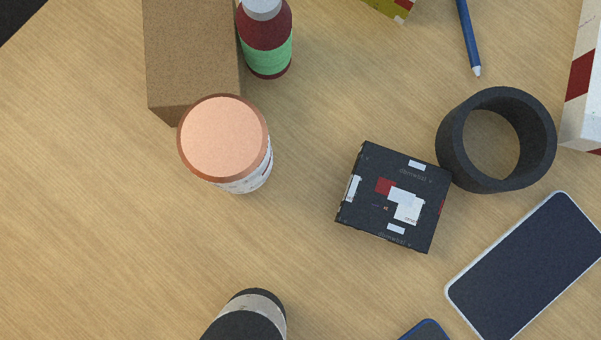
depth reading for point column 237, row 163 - 0.324 m
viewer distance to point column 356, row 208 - 0.418 m
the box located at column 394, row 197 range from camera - 0.420 m
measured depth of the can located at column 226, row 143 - 0.325 m
